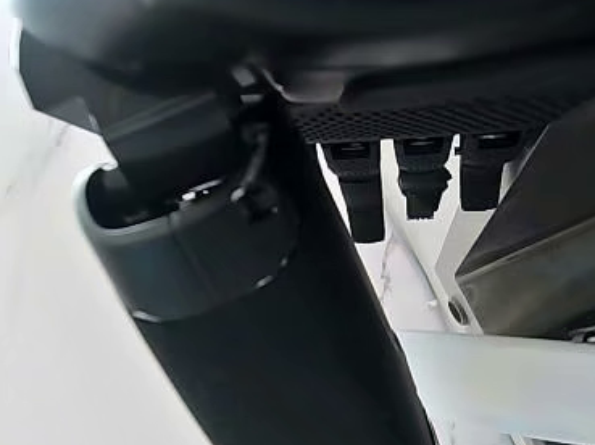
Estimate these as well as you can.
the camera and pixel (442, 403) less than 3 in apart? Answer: No
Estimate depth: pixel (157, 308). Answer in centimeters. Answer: 6.5 cm
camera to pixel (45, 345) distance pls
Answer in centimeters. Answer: 55.3 cm
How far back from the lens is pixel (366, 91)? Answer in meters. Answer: 0.062 m
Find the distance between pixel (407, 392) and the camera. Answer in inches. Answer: 3.1 in
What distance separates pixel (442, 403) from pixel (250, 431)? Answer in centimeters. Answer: 11.3 cm
